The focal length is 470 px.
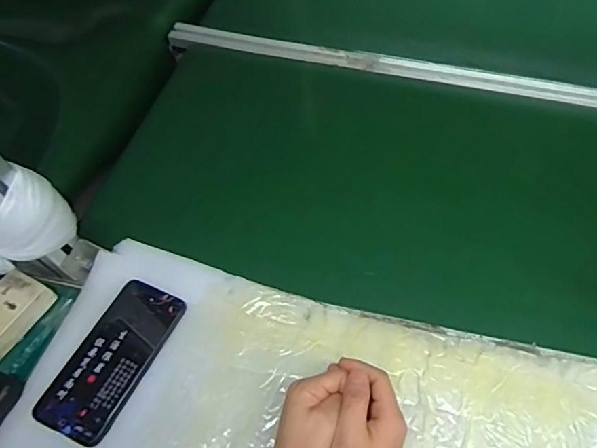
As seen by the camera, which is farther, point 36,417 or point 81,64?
point 81,64

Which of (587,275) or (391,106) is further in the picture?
(391,106)

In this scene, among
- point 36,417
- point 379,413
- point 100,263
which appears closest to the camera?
point 379,413

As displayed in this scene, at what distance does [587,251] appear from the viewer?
0.674 m

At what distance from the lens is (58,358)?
54.1 cm

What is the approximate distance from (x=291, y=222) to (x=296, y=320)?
295 millimetres

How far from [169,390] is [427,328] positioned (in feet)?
0.920

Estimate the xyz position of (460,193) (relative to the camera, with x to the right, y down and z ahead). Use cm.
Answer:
(28.6, -5.4, 78.4)

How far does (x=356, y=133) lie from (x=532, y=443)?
0.519 meters

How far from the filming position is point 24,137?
31.42 inches

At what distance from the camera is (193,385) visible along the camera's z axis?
518 mm

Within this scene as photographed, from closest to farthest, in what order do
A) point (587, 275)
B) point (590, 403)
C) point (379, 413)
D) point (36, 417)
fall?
point (379, 413) < point (590, 403) < point (36, 417) < point (587, 275)

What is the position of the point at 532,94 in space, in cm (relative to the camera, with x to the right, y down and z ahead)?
(38.5, -21.2, 71.0)

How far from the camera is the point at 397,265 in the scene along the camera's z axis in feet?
2.688

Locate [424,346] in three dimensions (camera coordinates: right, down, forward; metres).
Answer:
(0.140, 0.134, 0.507)

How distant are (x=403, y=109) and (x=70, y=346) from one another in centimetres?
57.3

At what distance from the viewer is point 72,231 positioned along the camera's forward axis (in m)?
0.531

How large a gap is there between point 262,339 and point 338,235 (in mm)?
329

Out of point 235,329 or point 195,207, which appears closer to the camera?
point 235,329

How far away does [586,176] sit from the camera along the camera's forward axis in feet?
2.243

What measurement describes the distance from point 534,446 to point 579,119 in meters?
0.501

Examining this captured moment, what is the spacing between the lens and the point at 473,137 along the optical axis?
0.760 m

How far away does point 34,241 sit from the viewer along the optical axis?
497 millimetres
